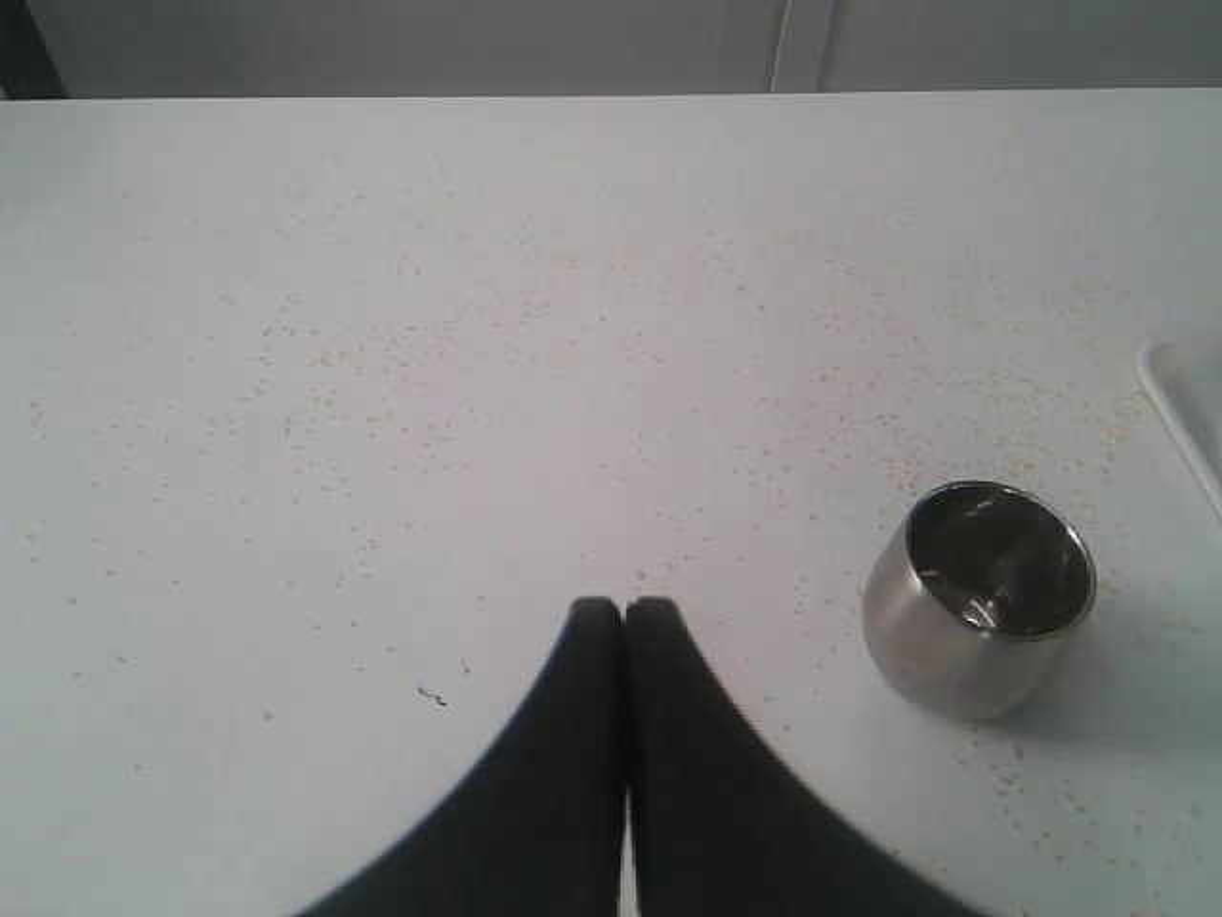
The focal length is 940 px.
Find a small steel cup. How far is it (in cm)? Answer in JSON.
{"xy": [982, 583], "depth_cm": 38.9}
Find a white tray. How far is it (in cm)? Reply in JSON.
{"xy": [1177, 371], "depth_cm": 49.5}
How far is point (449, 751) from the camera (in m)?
0.360
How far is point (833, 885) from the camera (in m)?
0.061
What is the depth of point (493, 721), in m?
0.368
